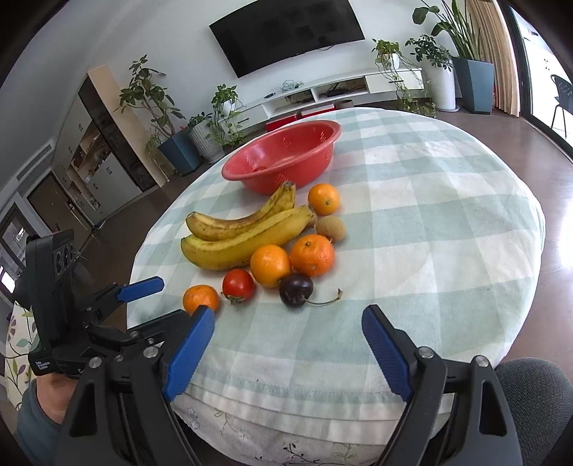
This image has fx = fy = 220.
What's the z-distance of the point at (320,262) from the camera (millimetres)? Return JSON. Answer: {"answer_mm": 182}
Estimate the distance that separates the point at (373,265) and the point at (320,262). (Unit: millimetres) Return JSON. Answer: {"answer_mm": 48}
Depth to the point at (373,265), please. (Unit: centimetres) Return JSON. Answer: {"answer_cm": 18.1}
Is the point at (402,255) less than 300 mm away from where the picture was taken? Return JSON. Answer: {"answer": true}
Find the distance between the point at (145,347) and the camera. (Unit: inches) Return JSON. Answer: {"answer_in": 4.6}
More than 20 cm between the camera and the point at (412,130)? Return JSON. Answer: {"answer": true}
